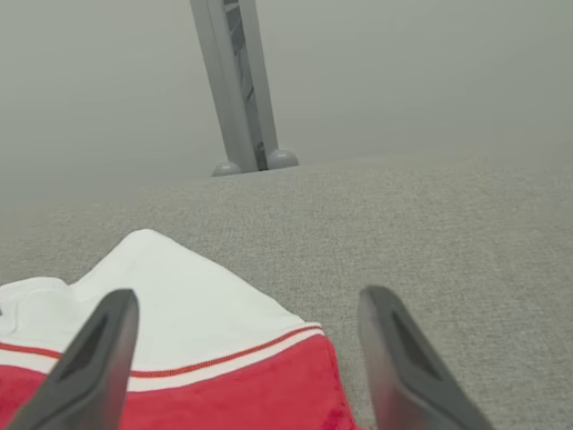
Question: which of pixel (270, 379) and pixel (389, 20) does the camera see from farther away
Use a full sentence.
Answer: In terms of distance to the camera, between pixel (270, 379) and pixel (389, 20) the larger belongs to pixel (389, 20).

Question: So how far away from us is pixel (569, 397) in this picture, in centimeters? A rough figure will do. Use a full sentence.
Answer: In this image, the depth of pixel (569, 397) is roughly 20 cm.

Question: What depth does the camera see pixel (468, 317) at, in centimeters? A rough figure will do. Use a full sentence.
Answer: The depth of pixel (468, 317) is 24 cm.

Question: Please determine how far apart pixel (569, 397) and pixel (64, 79) are. Report lengths in centimeters. A rough figure will do. Use a full sentence.
Answer: Measured point to point, pixel (569, 397) and pixel (64, 79) are 63 cm apart.

Question: Tell me the distance from the camera to pixel (123, 79). Report lengths in centimeters. A rough figure will do. Use a full sentence.
Answer: Pixel (123, 79) sits 66 cm from the camera.

